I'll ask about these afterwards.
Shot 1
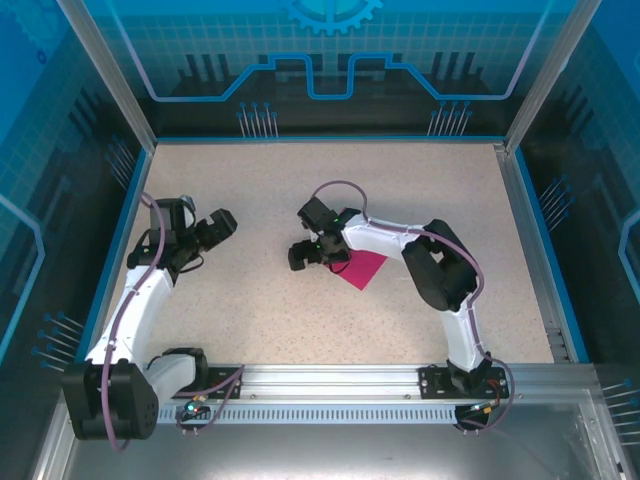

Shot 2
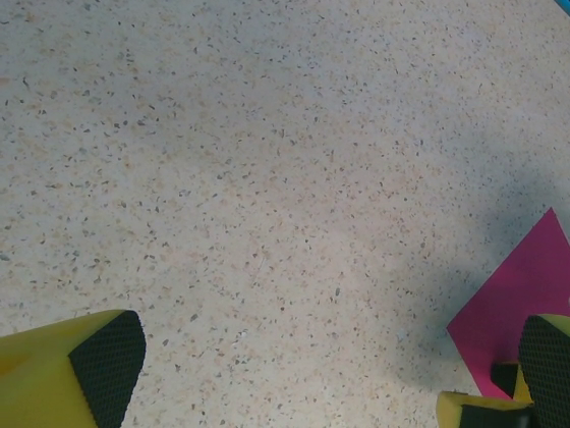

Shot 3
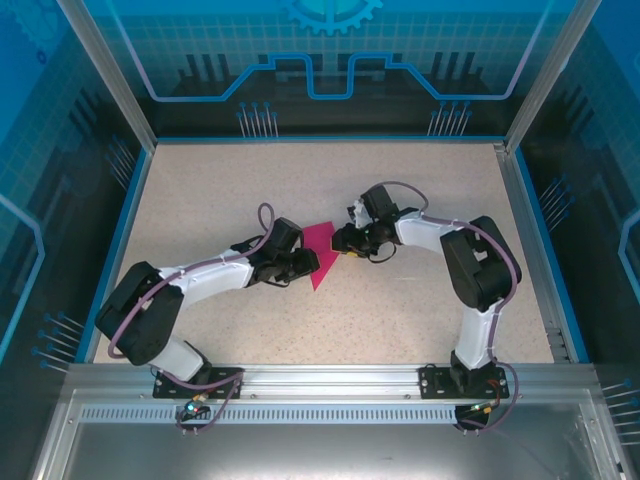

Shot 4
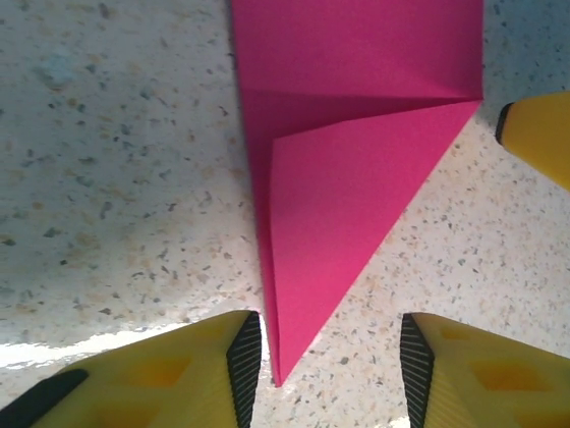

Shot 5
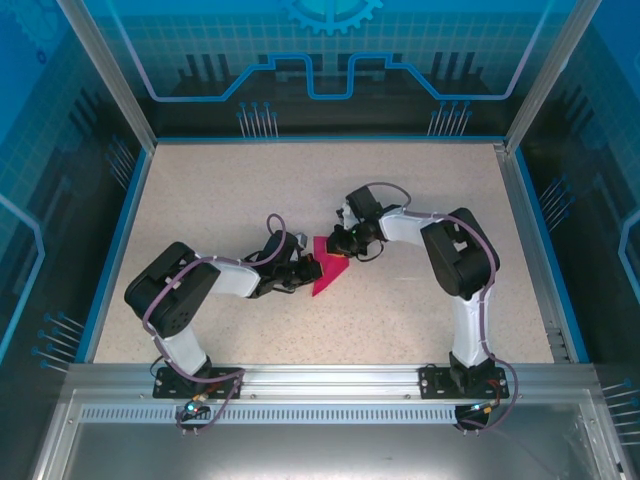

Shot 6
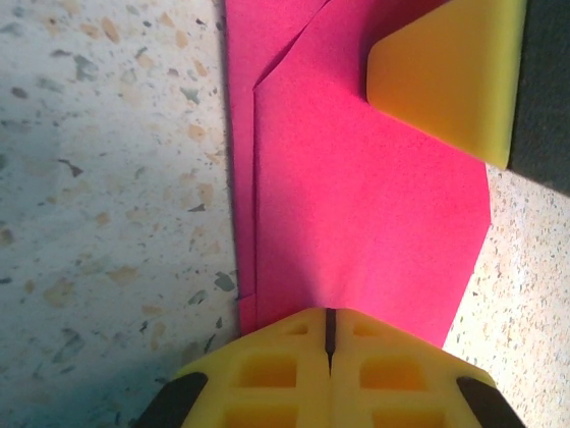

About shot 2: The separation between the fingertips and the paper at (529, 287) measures 344 mm.
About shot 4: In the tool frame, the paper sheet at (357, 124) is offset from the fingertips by 9 mm to the right, 27 mm up and 69 mm forward.
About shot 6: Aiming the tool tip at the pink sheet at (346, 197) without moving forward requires 3 mm to the right and 27 mm up.
